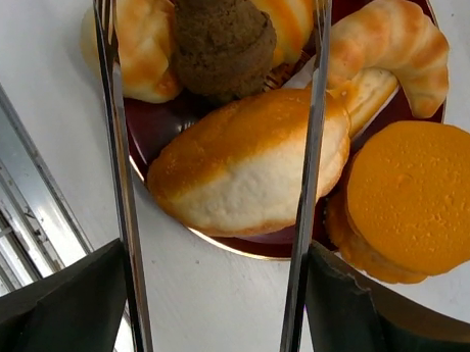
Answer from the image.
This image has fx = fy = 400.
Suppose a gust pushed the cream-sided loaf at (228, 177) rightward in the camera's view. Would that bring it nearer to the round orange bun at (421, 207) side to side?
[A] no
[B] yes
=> B
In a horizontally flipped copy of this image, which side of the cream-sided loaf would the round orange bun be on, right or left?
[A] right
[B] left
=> B
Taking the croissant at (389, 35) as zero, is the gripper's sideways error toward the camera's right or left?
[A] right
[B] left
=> B
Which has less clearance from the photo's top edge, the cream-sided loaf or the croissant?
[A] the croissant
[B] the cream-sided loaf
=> A
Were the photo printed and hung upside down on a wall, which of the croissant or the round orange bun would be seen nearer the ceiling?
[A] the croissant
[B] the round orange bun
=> B
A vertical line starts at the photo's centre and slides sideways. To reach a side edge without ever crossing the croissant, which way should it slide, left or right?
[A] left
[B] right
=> A
